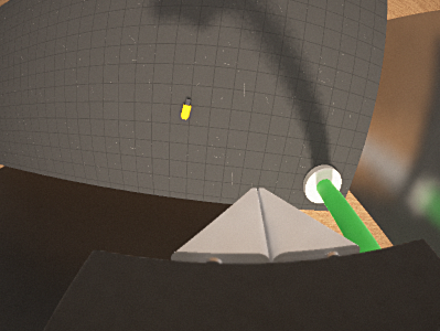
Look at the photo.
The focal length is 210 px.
what is distance of the plug near (186, 109) to the camera
[mm] Roughly is fine.
Answer: About 383 millimeters.
From the camera, how far is the point at (346, 156) (mm)? Roughly is fine.
Answer: About 414 millimeters.
Where along the depth axis is the point at (280, 180), counting from the camera (mm)? Roughly is fine.
Answer: About 446 millimeters.
Checking: how far is the plug near (186, 109) from the point at (346, 156) (mm)? Roughly is fine.
Answer: About 357 millimeters.
Check: the point at (320, 47) nearer than 100 millimeters to camera? (yes/no)
Answer: No.
What's the camera depth reading for the point at (88, 301) (mm)? Roughly is fine.
Answer: About 36 millimeters.
Give me the range from the camera to the point at (301, 169). [mm] Roughly is fine.
Answer: About 433 millimeters.
